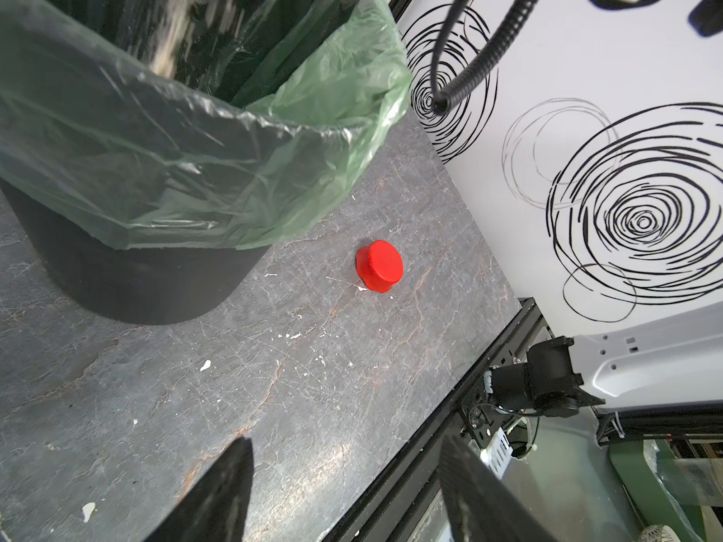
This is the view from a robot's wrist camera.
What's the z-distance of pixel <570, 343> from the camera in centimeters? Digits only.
43.1
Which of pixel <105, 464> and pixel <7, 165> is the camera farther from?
pixel <105, 464>
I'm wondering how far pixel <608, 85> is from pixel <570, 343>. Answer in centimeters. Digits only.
45.1
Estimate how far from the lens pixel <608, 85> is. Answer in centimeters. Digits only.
56.7
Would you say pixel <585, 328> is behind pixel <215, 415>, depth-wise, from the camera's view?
yes
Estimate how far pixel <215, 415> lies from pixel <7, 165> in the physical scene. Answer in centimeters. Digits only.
23.7
